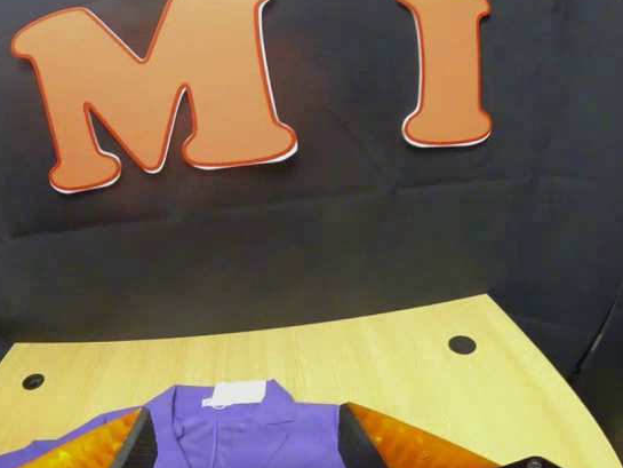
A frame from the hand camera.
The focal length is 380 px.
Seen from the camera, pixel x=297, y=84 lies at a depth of 42.9 centimeters.
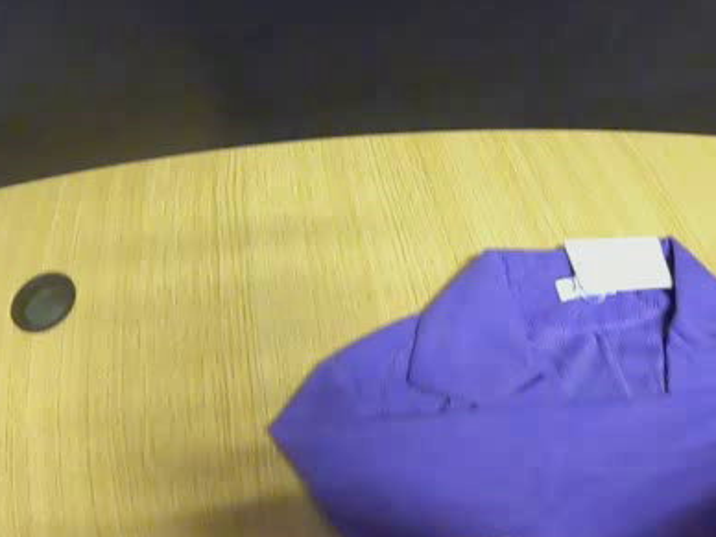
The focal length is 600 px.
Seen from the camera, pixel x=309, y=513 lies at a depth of 31.5 centimeters.
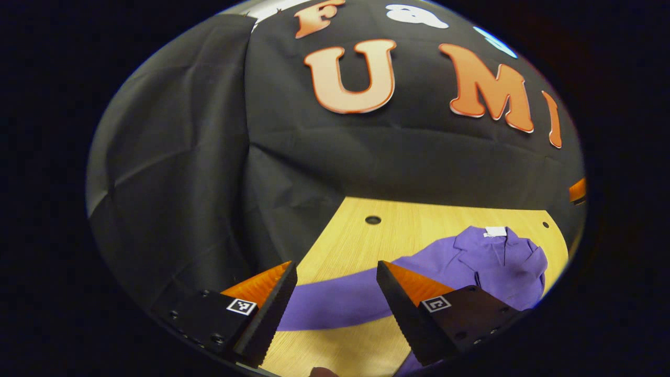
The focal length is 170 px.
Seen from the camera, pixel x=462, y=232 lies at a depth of 44.4 centimeters.
